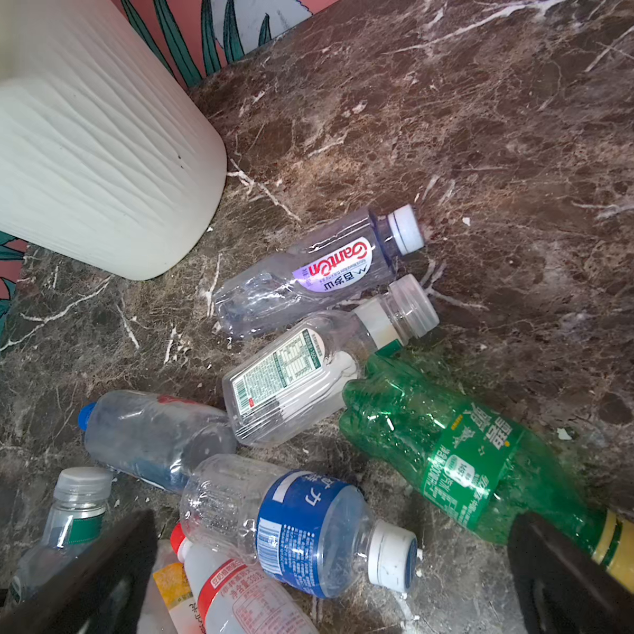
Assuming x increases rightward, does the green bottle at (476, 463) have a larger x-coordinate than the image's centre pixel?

yes

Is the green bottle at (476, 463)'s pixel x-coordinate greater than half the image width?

yes

